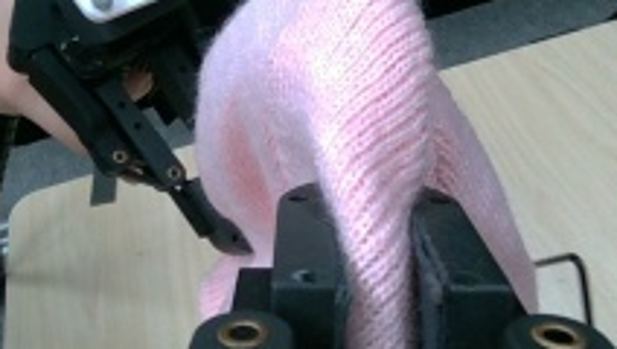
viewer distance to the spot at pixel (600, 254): 437 millimeters
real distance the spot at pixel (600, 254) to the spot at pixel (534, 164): 89 millimeters
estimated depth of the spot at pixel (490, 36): 1509 millimeters
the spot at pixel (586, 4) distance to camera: 1538 millimeters
